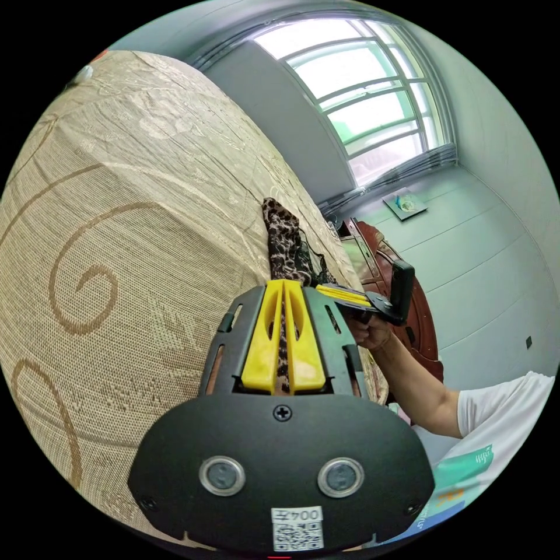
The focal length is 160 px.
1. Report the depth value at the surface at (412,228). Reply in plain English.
About 1791 millimetres from the camera.
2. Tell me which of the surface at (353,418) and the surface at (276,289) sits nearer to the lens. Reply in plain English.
Pretty sure it's the surface at (353,418).
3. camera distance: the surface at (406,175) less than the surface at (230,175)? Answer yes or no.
no
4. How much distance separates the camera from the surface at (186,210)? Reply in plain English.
Close to 173 millimetres.
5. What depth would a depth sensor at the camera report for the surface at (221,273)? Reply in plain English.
Its depth is about 190 millimetres.
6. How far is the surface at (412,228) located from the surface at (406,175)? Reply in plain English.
They're about 1140 millimetres apart.
